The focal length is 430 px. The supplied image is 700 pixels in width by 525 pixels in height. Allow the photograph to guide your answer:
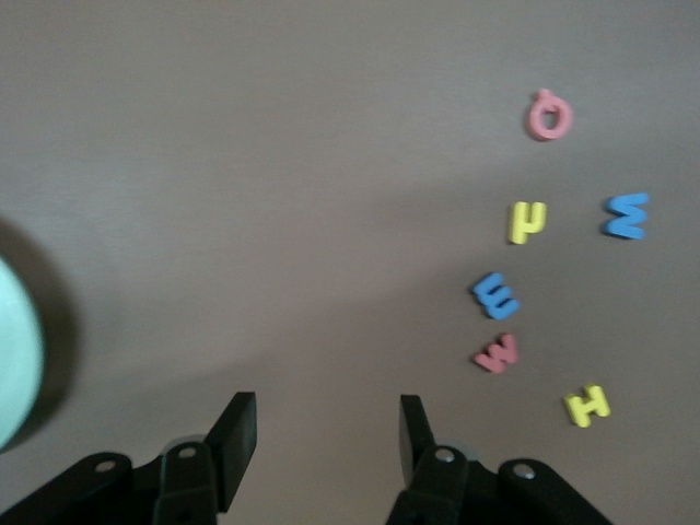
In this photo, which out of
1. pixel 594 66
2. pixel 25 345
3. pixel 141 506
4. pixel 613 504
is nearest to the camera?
pixel 141 506

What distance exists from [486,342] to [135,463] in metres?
0.299

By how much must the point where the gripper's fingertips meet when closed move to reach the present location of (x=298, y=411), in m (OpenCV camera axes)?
(-0.035, 0.055, 0.179)

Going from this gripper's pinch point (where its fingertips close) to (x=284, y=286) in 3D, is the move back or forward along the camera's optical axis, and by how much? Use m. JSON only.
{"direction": "forward", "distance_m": 0.163}

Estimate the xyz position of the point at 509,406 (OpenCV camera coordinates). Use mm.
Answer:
(136, 122, 369)

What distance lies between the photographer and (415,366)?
1.153 feet

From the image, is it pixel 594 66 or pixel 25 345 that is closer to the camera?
pixel 25 345

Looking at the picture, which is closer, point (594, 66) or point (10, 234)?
point (10, 234)

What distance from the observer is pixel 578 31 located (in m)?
0.330

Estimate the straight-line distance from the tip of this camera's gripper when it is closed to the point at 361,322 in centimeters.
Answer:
17.7

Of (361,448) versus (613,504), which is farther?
(613,504)

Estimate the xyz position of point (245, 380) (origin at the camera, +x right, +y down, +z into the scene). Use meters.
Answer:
(-0.085, 0.089, 0.333)

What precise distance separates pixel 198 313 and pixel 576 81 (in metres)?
0.349

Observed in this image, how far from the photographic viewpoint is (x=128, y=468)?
107 mm

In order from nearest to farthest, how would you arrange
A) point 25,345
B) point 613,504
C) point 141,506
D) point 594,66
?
point 141,506 → point 25,345 → point 594,66 → point 613,504

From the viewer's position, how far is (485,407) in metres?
0.365

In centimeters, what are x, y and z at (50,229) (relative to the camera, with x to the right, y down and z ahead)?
(-21.5, -2.7, 29.9)

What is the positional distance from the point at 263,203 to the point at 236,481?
217 mm

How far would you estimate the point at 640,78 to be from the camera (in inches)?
13.47

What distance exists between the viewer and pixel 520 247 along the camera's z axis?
0.349 meters

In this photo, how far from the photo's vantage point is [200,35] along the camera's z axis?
0.969ft

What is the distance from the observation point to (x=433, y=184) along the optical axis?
0.332 meters

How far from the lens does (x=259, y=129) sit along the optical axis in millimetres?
309

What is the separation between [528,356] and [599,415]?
8.8cm

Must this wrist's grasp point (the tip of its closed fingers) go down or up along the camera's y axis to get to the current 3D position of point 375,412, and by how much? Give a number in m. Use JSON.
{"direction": "down", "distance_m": 0.059}

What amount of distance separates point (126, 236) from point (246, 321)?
106mm

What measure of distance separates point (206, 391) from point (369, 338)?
0.134 m
